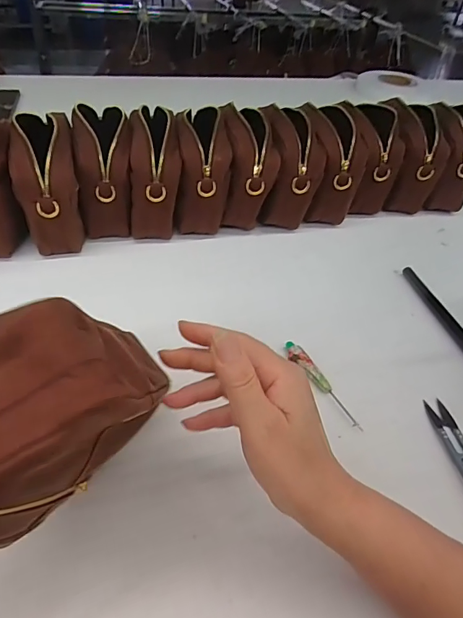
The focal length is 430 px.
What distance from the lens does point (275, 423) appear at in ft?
0.801

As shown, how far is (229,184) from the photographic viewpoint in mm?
575

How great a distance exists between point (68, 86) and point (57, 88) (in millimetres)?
27

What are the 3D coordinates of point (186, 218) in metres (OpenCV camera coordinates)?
(-0.061, -0.124, 0.593)

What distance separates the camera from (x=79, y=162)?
1.735 ft

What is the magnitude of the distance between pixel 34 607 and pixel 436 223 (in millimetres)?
706

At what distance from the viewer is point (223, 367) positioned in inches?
9.91

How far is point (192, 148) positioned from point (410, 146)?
1.082 feet

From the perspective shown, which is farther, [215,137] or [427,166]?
[427,166]

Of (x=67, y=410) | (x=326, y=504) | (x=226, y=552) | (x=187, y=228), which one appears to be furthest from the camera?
(x=187, y=228)

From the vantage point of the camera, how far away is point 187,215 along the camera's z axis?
0.590 meters

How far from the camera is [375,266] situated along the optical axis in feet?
1.981

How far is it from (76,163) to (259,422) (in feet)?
1.395

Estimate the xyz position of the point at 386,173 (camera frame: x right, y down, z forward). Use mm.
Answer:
(228, -200, 639)

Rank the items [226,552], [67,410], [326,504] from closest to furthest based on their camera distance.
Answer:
[67,410] < [326,504] < [226,552]

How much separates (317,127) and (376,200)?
14.8cm

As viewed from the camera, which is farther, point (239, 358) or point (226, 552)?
point (226, 552)

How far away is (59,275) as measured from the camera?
542mm

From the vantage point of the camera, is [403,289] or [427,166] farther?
[427,166]

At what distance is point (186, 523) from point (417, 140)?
23.84 inches

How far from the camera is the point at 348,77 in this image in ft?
4.239

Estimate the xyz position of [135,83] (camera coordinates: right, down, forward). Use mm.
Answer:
(-241, -569, 1097)

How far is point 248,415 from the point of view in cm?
24.7
